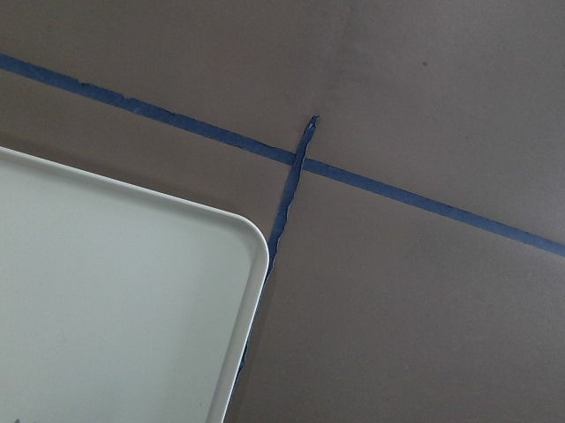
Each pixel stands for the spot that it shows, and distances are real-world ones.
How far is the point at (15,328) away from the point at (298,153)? 9.4 inches
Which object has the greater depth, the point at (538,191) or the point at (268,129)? the point at (538,191)
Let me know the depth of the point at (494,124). 14.0 inches
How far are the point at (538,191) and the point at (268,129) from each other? 9.8 inches
